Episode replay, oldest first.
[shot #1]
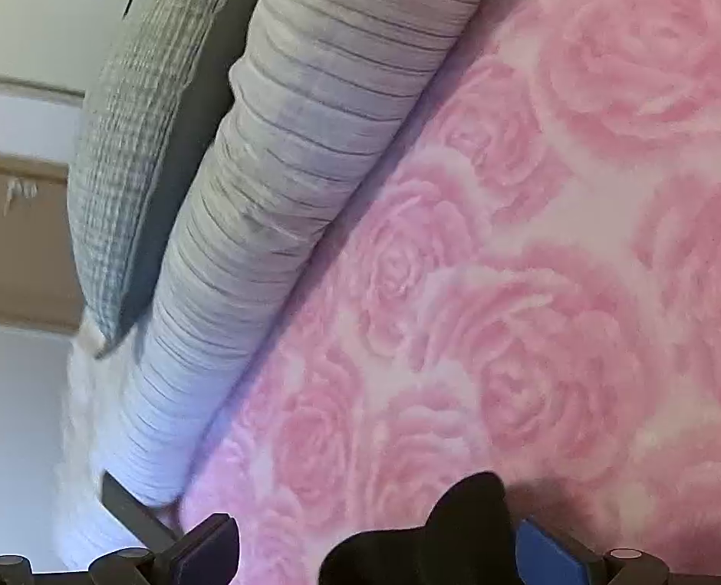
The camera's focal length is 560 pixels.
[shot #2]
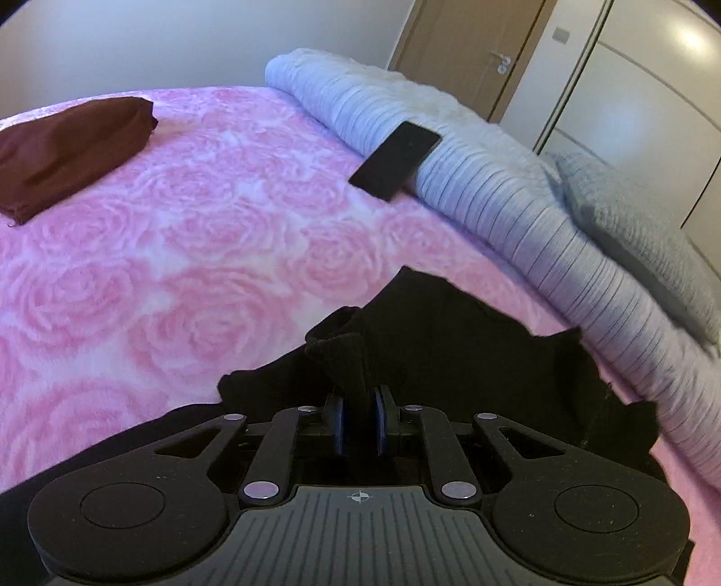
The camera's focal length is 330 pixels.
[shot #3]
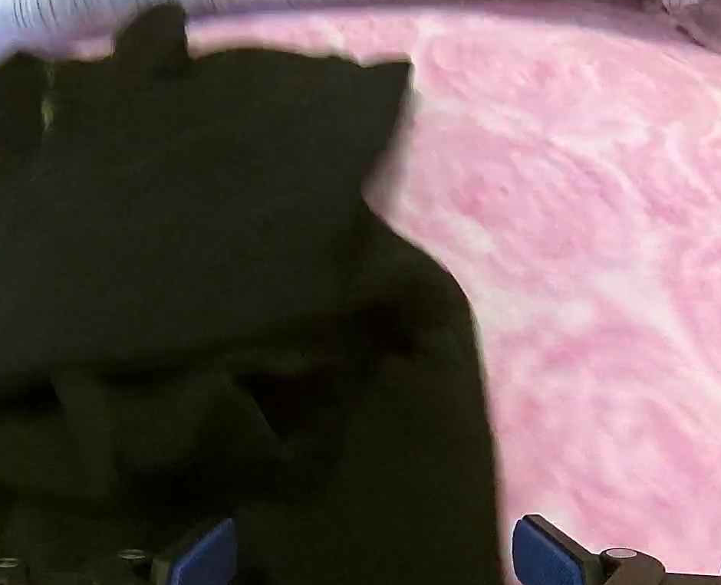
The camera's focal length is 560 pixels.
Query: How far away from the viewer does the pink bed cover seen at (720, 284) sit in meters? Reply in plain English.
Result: From the lens, the pink bed cover seen at (720, 284) is about 0.224 metres away.
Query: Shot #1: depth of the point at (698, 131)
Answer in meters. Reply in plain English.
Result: The z-distance from the camera to the point at (698, 131) is 0.179 metres.
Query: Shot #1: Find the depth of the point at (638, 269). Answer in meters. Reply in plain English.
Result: From the lens, the point at (638, 269) is about 0.194 metres away.
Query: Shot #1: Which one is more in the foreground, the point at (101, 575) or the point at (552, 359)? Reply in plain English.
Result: The nearer to the camera, of the point at (101, 575) and the point at (552, 359), is the point at (101, 575).
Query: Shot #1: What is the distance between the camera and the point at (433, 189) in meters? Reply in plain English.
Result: From the look of it, the point at (433, 189) is 0.312 metres from the camera.
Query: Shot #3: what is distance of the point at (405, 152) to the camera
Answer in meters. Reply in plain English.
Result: The point at (405, 152) is at a depth of 0.277 metres.
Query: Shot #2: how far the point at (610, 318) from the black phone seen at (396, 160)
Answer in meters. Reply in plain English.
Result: The 3D distance between the point at (610, 318) and the black phone seen at (396, 160) comes to 0.337 metres.
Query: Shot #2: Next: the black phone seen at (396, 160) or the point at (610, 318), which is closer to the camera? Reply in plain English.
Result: Of the black phone seen at (396, 160) and the point at (610, 318), the one in front from the camera's view is the point at (610, 318).
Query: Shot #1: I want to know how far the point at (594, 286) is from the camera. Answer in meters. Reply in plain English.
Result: The range from the camera to the point at (594, 286) is 0.210 metres.
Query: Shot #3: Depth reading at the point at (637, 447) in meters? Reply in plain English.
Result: The point at (637, 447) lies at roughly 0.175 metres from the camera.
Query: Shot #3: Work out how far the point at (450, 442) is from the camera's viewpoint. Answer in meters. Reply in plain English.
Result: The point at (450, 442) sits 0.152 metres from the camera.
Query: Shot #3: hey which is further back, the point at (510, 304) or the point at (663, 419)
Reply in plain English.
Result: Of the point at (510, 304) and the point at (663, 419), the more remote from the camera is the point at (510, 304).
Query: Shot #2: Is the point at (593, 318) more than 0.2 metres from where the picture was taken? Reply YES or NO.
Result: YES
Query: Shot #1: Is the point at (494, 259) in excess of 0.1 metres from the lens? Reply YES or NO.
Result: YES
